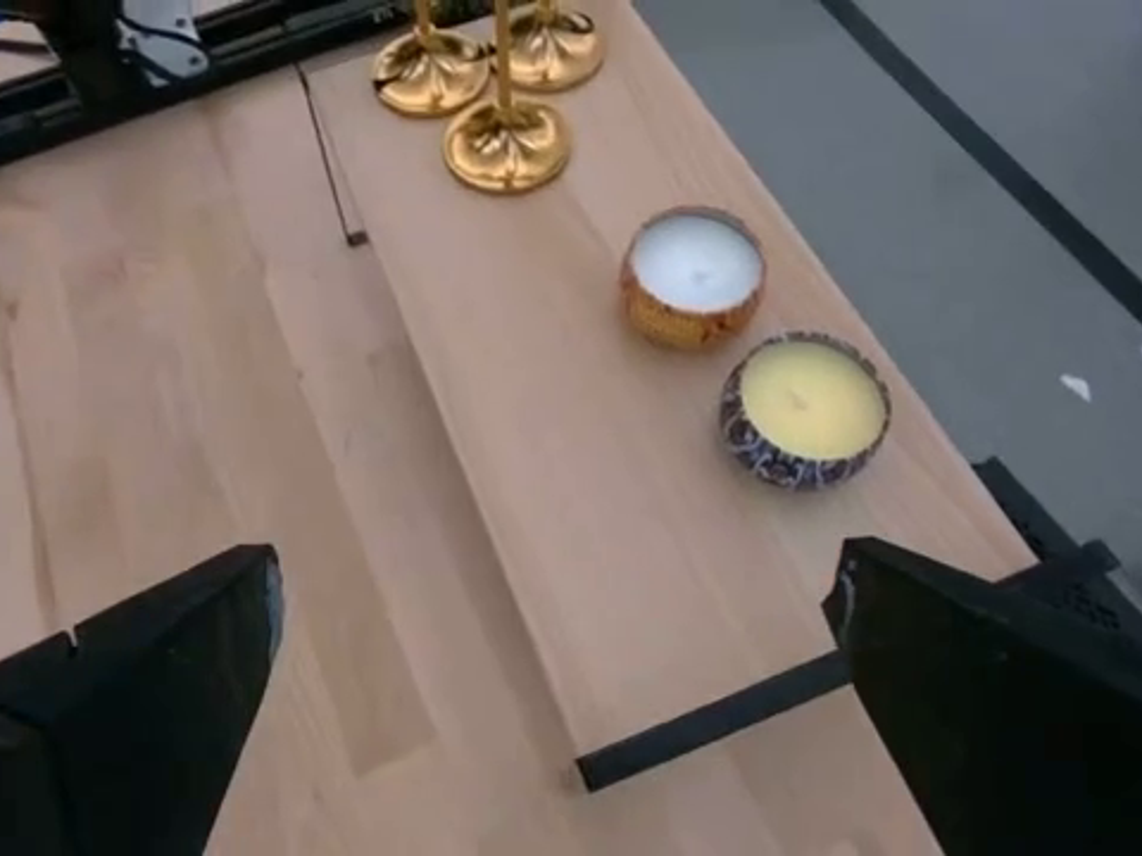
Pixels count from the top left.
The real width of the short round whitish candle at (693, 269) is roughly 59 mm.
